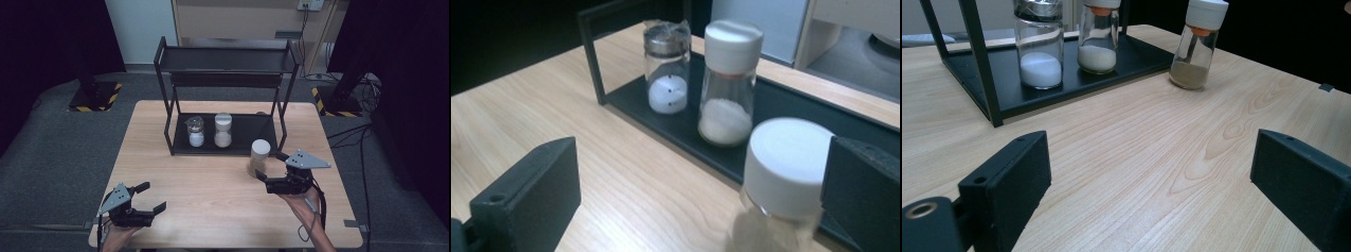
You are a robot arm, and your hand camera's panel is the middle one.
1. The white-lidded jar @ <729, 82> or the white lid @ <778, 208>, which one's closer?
the white lid
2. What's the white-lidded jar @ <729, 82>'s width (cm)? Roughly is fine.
5 centimetres
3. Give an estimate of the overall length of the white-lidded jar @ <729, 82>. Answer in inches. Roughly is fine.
5 inches
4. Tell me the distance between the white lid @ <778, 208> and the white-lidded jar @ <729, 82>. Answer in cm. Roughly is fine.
16 centimetres
